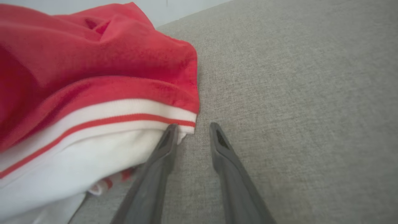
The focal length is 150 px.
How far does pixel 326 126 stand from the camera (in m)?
0.082

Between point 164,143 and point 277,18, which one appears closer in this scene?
point 164,143

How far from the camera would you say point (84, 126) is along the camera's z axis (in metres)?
0.072

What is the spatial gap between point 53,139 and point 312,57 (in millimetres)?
168

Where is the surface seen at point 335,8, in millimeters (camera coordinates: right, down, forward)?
(125, -106, 131)

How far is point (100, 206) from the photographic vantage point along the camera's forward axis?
0.323ft

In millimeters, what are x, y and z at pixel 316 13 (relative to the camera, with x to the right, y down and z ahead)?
(109, -104, 136)

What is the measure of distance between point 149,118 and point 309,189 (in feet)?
0.304

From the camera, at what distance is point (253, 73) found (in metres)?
0.117

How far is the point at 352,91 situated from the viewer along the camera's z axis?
0.285 ft

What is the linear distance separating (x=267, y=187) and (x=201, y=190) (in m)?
0.035

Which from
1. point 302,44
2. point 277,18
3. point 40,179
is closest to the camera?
point 40,179

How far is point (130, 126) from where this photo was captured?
8.3 centimetres

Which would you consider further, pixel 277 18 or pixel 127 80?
pixel 277 18

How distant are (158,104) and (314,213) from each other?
0.328ft

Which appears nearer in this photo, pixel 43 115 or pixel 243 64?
pixel 43 115

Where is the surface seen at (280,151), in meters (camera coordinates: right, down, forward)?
(0.044, 0.015, 0.083)

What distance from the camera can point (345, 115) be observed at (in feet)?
0.267

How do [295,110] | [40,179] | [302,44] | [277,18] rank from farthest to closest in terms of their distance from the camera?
1. [277,18]
2. [302,44]
3. [295,110]
4. [40,179]

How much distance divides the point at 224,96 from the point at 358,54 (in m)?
0.097

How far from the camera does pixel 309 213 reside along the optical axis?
6.7cm

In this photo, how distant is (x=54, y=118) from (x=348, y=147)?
150 mm

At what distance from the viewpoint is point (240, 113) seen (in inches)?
4.03
